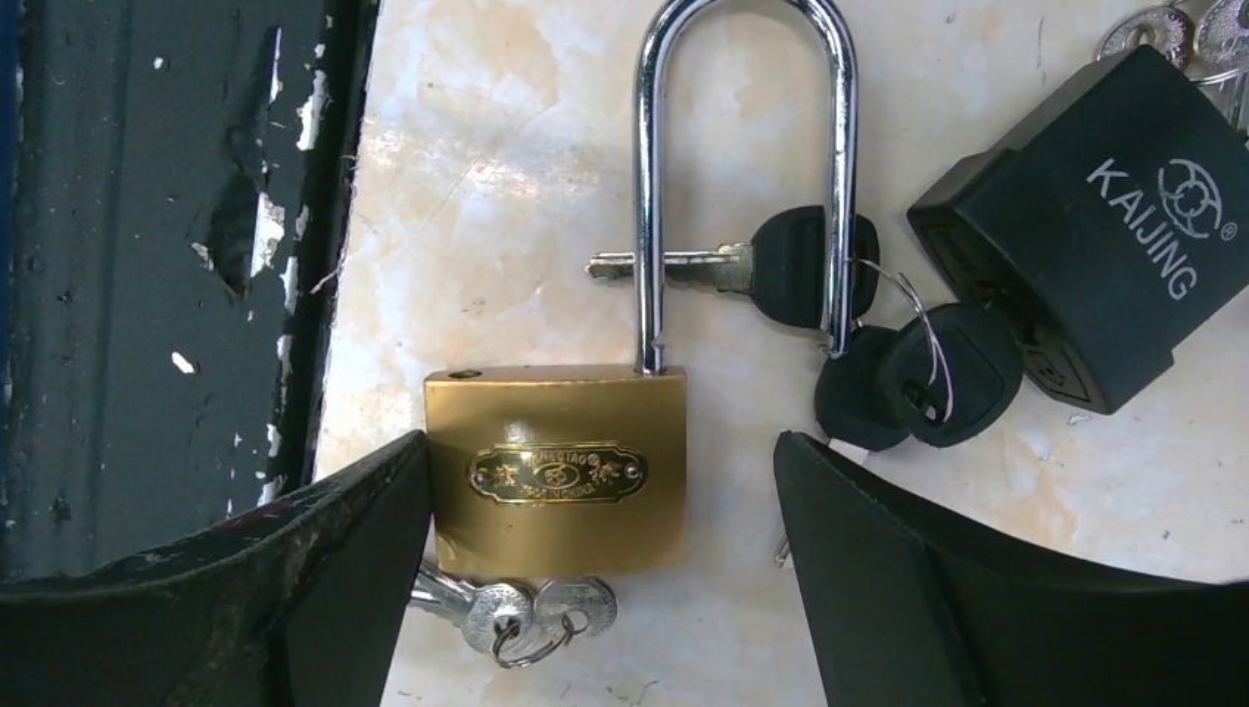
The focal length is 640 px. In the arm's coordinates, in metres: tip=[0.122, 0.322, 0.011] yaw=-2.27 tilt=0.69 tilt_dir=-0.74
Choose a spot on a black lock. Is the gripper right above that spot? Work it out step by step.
Black lock: pixel (1077, 227)
Where the gripper would land: (607, 445)
Gap right in the image ≈ 0.085 m
Gap up in the image ≈ 0.051 m
Image right, in the arm's axes = (cos(yaw), sin(yaw)) = (cos(-2.27), sin(-2.27)) = (-0.644, -0.765)
Image up, in the arm's axes = (-sin(yaw), cos(yaw)) = (0.765, -0.644)
Move = gap right · image right + gap up · image up = 0.085 · (-0.644, -0.765) + 0.051 · (0.765, -0.644) = (-0.016, -0.098) m
Goal = tip + move = (0.122, 0.322) + (-0.016, -0.098) = (0.106, 0.224) m
Length of the move = √((-0.016)² + (-0.098)²) = 0.099 m
Lined up (within 0.02 m)? 0.099 ≥ 0.02, so no
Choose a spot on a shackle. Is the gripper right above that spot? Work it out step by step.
Shackle: pixel (843, 96)
Where the gripper would land: (607, 445)
Gap right in the image ≈ 0.049 m
Gap up in the image ≈ 0.077 m
Image right, in the arm's axes = (cos(yaw), sin(yaw)) = (cos(-2.27), sin(-2.27)) = (-0.644, -0.765)
Image up, in the arm's axes = (-sin(yaw), cos(yaw)) = (0.765, -0.644)
Move = gap right · image right + gap up · image up = 0.049 · (-0.644, -0.765) + 0.077 · (0.765, -0.644) = (0.027, -0.087) m
Goal = tip + move = (0.122, 0.322) + (0.027, -0.087) = (0.149, 0.235) m
Length of the move = √(0.027² + (-0.087)²) = 0.091 m
Lined up (within 0.02 m)? 0.091 ≥ 0.02, so no
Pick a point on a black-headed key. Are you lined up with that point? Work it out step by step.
Black-headed key: pixel (974, 335)
Where the gripper would land: (607, 445)
Gap right in the image ≈ 0.073 m
Gap up in the image ≈ 0.029 m
Image right, in the arm's axes = (cos(yaw), sin(yaw)) = (cos(-2.27), sin(-2.27)) = (-0.644, -0.765)
Image up, in the arm's axes = (-sin(yaw), cos(yaw)) = (0.765, -0.644)
Move = gap right · image right + gap up · image up = 0.073 · (-0.644, -0.765) + 0.029 · (0.765, -0.644) = (-0.025, -0.075) m
Goal = tip + move = (0.122, 0.322) + (-0.025, -0.075) = (0.097, 0.247) m
Length of the move = √((-0.025)² + (-0.075)²) = 0.079 m
Lined up (within 0.02 m)? 0.079 ≥ 0.02, so no
